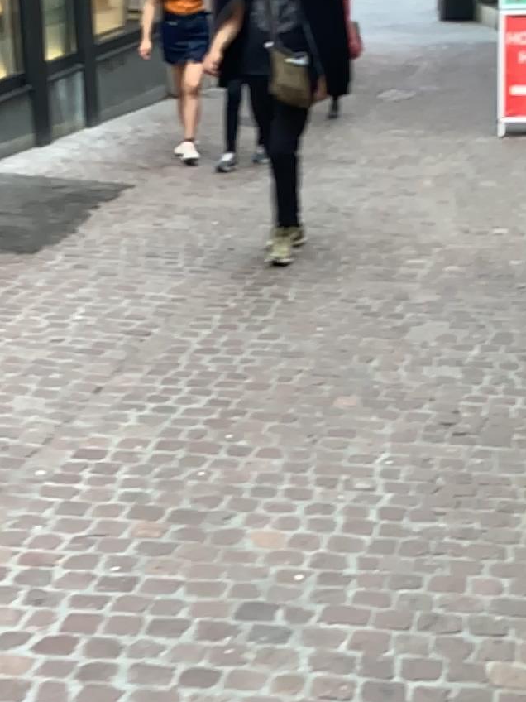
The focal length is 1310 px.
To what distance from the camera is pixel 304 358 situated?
196 inches

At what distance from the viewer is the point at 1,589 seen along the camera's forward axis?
3191 millimetres

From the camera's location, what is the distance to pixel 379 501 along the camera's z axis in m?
3.68

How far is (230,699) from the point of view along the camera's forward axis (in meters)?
2.69

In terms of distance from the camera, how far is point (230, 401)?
4.51m

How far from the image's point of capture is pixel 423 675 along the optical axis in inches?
109

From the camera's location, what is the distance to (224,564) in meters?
3.31

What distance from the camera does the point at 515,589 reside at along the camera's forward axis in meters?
3.14
